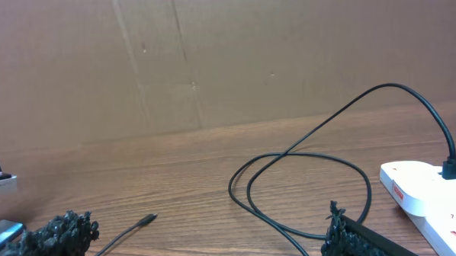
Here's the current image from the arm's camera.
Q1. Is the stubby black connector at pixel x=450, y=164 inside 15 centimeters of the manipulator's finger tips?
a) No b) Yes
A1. a

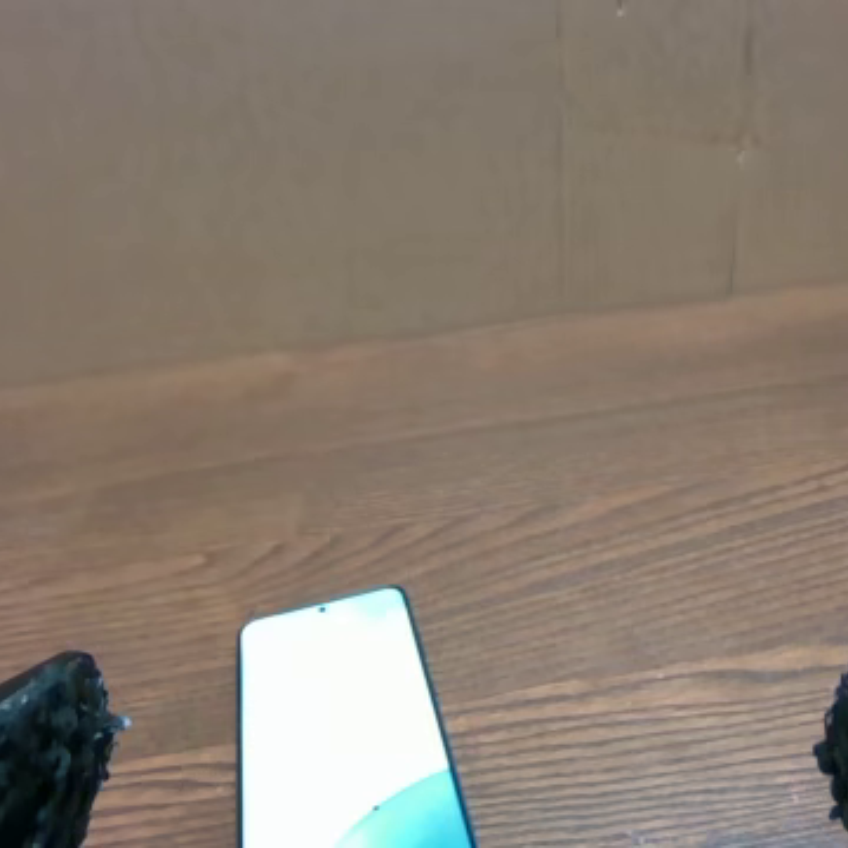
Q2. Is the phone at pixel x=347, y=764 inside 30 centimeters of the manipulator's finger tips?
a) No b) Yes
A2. b

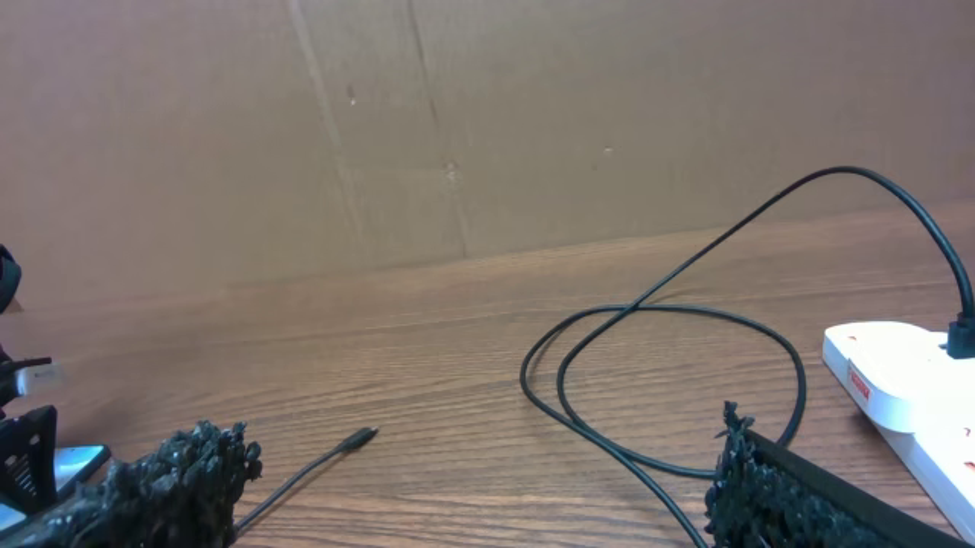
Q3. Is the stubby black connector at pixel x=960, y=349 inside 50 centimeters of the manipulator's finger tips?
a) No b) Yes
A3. b

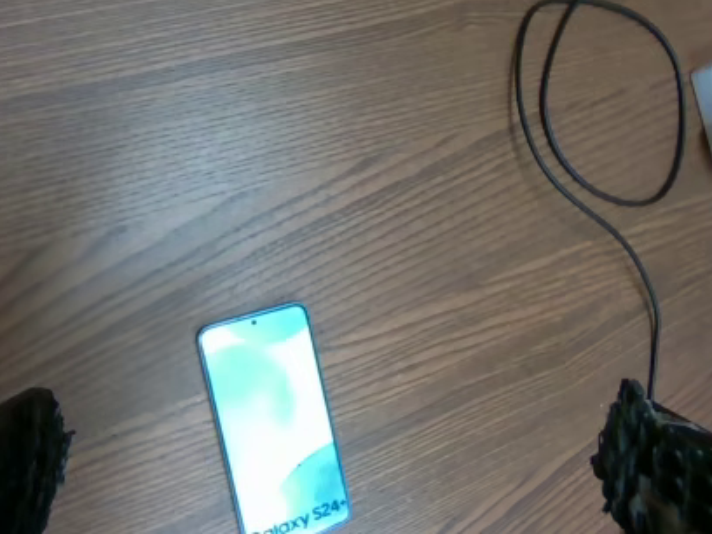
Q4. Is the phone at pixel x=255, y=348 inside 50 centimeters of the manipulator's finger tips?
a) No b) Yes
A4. b

